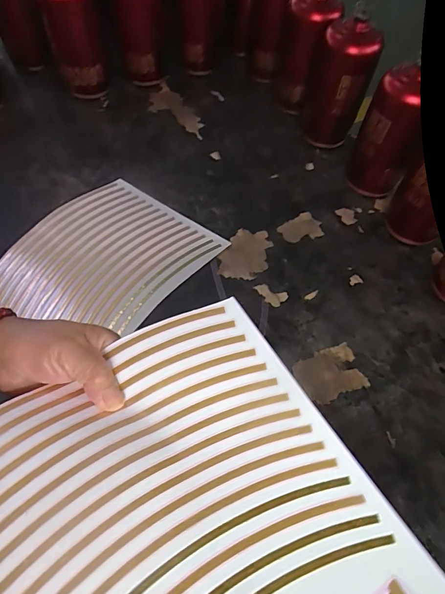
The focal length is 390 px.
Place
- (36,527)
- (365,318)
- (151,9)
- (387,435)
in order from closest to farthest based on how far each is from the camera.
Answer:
1. (36,527)
2. (387,435)
3. (365,318)
4. (151,9)

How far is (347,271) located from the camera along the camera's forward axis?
522mm

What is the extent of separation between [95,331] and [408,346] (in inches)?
14.32

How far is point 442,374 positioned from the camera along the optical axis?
1.487ft

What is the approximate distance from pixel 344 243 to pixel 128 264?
11.77 inches

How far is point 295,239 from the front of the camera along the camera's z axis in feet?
1.768

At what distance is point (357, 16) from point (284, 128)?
0.193 metres

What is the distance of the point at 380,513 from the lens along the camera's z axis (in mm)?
250

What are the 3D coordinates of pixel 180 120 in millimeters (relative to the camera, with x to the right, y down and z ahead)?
(-71, -299, 661)

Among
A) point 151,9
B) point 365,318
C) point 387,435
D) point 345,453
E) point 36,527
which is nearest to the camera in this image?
point 36,527

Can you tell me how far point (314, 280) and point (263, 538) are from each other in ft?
1.085

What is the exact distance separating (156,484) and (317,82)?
614mm

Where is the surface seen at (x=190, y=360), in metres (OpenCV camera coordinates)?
(-0.024, 0.048, 0.295)

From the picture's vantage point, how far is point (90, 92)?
65.6cm

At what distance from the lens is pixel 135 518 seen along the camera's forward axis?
24.4 cm

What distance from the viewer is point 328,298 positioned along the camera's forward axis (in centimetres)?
49.7

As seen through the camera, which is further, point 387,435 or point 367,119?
point 367,119

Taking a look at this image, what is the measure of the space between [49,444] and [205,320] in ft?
0.445

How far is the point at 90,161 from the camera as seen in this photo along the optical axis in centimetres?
58.7

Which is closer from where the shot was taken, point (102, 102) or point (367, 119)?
point (367, 119)

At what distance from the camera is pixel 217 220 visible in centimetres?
54.7

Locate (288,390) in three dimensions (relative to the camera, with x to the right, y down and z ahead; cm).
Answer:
(4.8, 6.8, 28.3)
